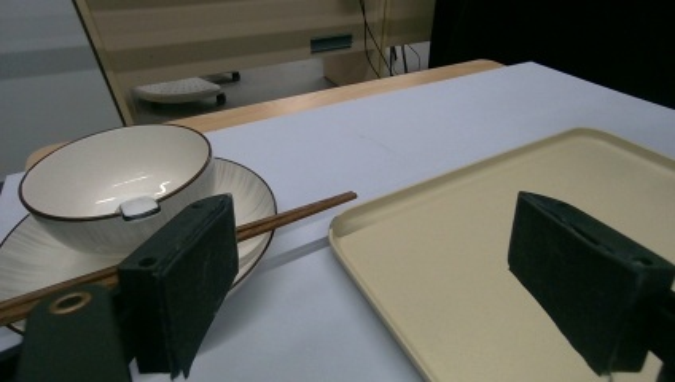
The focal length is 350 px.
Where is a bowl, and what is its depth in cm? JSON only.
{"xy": [109, 187], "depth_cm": 26.8}
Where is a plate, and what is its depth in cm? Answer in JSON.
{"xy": [40, 263], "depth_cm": 24.0}
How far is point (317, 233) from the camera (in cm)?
28.8
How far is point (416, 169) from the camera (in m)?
0.363
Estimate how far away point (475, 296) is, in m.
0.239
